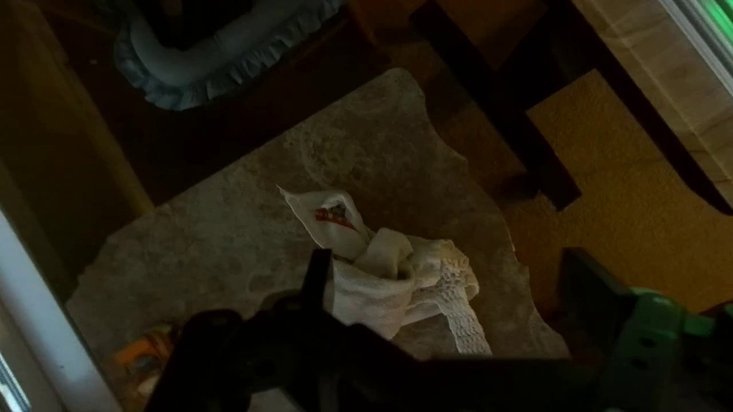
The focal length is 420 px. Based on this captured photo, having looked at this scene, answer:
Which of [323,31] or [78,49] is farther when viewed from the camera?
[78,49]

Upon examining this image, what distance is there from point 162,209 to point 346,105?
1.056 ft

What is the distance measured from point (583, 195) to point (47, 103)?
1.430 meters

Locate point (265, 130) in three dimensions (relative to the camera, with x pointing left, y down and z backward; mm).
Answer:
(295, -225, -1193)

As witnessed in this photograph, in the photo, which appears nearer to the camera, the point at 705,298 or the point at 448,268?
the point at 448,268

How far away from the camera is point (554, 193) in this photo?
1.032 metres

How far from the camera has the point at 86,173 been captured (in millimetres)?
1020

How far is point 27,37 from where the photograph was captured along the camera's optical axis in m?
1.140

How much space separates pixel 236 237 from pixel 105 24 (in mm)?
441

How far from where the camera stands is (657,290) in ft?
3.833

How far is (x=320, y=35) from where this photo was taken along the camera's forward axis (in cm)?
80.1

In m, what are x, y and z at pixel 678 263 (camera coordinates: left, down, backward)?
(-0.850, 0.149, -1.155)

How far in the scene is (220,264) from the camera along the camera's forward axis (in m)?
0.638

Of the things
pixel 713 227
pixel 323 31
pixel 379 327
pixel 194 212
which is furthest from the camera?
pixel 713 227

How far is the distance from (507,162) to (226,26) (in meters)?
0.792

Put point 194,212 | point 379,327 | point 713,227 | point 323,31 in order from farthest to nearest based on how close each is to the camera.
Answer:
point 713,227
point 323,31
point 194,212
point 379,327

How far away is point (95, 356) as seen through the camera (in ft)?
2.166

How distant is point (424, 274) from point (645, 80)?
1.120 feet

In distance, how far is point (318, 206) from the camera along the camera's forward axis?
1.973ft

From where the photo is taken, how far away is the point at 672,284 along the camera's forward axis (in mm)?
1162

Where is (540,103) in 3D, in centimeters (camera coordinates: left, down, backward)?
(-46.7, -29.0, -114.4)

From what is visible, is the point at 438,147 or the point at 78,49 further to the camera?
the point at 78,49

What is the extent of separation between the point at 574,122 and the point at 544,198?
0.219 metres
